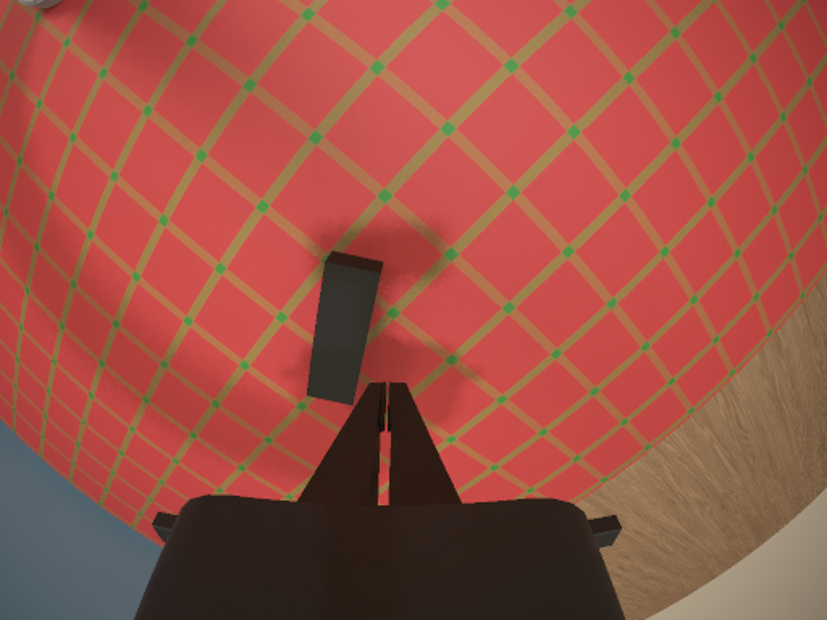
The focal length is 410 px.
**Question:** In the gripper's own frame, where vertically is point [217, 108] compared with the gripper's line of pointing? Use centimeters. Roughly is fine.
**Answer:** up 12 centimeters

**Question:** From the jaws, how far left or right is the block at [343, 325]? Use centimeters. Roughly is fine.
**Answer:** left 3 centimeters

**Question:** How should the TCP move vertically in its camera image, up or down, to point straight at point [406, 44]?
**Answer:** up

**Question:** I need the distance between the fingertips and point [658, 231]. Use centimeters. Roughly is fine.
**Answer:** 22 centimeters

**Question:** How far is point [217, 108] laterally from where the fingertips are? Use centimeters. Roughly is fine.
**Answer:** left 11 centimeters

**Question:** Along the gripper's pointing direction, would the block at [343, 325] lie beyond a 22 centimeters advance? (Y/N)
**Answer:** N

